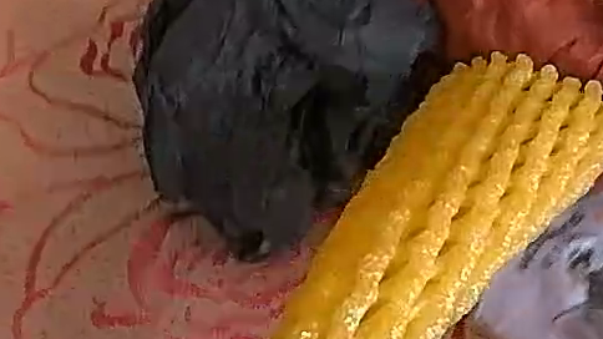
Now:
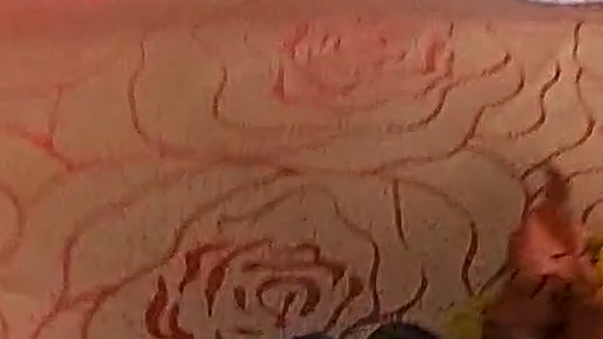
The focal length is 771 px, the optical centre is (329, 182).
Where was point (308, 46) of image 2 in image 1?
out of view
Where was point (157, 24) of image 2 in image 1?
out of view
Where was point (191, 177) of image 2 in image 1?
out of view
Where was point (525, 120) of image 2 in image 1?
out of view
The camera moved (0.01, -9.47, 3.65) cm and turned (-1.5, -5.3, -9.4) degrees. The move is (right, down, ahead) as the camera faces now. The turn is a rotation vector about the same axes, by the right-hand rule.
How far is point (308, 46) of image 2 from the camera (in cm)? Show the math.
In image 1: out of view, so can't triangulate
Estimated depth ≈ 30.5 cm
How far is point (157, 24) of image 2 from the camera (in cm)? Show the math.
In image 1: out of view, so can't triangulate
Estimated depth ≈ 30.0 cm
